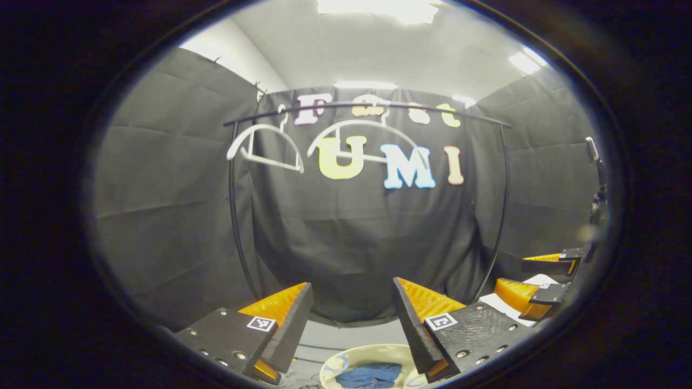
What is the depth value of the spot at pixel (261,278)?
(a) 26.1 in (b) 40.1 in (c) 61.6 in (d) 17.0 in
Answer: b
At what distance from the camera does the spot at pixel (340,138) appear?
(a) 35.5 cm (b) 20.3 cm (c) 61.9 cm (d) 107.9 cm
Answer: d
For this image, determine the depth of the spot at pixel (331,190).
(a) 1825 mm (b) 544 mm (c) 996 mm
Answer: c
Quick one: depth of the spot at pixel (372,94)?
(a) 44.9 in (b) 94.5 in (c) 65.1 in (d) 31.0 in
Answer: a
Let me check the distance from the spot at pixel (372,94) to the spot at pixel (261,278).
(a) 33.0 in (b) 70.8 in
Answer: b
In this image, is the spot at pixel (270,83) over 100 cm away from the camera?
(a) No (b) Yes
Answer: b
